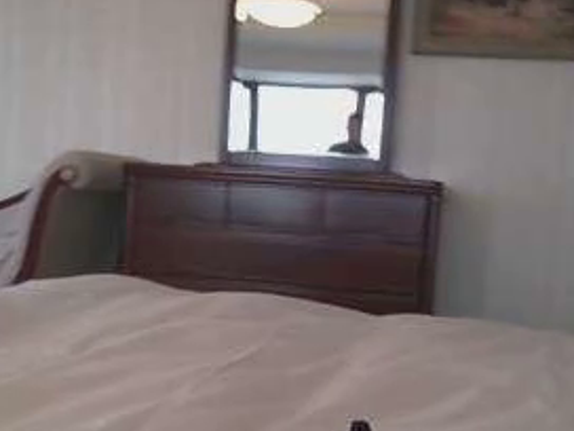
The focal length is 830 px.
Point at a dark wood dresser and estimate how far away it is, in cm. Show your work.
Pixel: (336, 237)
Endpoints: (126, 231), (436, 246)
Apparent size = √((436 − 126)² + (246 − 231)²) = 310 px
Physical size ≈ 114.3 cm
Depth = focal length × physical size / apparent size = 830 × 114.3 / 310 = 306.0 cm
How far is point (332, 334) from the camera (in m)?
1.107
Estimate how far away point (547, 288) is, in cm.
329.3
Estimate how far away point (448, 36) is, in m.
3.264
